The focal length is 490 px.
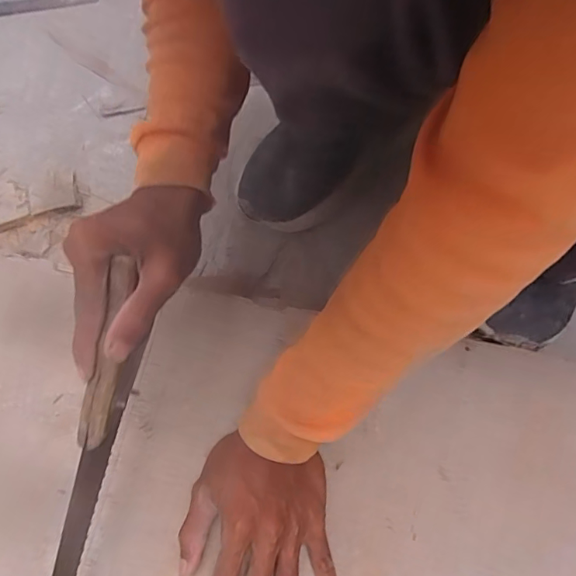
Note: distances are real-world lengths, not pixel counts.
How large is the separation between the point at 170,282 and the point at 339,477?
216 millimetres

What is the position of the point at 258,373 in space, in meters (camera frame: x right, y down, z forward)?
(-0.028, 0.079, 0.437)

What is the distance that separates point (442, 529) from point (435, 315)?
23.7cm

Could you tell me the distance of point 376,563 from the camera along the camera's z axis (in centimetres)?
36.7

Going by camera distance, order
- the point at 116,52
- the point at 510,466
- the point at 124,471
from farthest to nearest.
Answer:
the point at 116,52
the point at 510,466
the point at 124,471

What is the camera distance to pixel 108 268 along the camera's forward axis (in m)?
0.299

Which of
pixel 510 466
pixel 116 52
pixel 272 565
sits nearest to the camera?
pixel 272 565

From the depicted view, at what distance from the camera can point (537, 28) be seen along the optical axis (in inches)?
7.20

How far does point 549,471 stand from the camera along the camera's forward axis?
41.7 centimetres

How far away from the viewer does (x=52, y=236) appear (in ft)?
1.792

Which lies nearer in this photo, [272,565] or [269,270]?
[272,565]

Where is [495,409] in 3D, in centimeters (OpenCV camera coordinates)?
(17.9, 10.8, 43.5)

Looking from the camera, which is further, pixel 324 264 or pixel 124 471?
pixel 324 264

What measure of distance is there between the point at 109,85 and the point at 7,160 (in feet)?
0.574

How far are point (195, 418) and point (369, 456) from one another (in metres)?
0.152

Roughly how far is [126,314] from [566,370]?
0.390 metres

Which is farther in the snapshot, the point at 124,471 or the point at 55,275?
the point at 55,275

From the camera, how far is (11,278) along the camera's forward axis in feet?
1.522

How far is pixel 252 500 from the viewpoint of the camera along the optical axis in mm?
340

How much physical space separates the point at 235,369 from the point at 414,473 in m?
0.177

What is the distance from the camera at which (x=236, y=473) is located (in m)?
0.355

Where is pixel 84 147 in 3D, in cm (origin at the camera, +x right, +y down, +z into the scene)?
(-25.8, -17.5, 61.1)

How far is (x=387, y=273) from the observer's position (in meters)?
0.257
